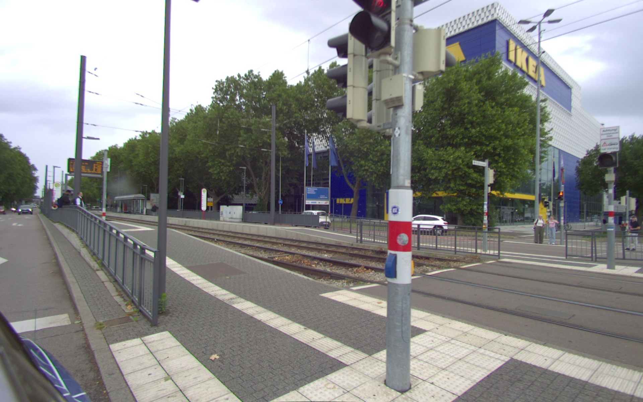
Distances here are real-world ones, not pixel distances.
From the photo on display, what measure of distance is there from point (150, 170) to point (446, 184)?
53.6 m

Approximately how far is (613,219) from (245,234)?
18.1m

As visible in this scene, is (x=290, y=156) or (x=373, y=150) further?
(x=290, y=156)

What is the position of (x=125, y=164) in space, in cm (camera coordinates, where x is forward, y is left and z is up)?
(7988, 4576, 822)

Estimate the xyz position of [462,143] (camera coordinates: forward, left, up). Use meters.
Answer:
(30.46, -13.36, 4.95)

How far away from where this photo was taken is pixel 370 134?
120 feet

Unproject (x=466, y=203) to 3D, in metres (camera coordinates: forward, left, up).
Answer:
(30.48, -13.63, -0.29)

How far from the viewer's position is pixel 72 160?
18.6m

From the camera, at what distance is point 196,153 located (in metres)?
48.8

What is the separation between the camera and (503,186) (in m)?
29.1

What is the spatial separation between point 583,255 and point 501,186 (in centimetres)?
2030

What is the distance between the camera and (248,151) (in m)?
40.7

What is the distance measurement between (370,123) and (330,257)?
872 cm

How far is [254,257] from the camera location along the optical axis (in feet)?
37.5

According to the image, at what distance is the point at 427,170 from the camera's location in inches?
1400

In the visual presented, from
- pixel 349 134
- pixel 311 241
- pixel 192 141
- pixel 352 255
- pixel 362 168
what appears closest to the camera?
pixel 352 255

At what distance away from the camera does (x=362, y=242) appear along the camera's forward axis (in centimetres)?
1569

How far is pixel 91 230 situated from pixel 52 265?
1433 mm

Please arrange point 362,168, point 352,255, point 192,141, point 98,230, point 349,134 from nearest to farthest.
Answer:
point 98,230, point 352,255, point 362,168, point 349,134, point 192,141

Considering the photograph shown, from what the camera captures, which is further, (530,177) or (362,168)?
(362,168)

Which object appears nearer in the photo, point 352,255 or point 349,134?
point 352,255

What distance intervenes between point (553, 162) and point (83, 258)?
49.7 meters

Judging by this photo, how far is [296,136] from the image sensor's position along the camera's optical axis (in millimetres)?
47827
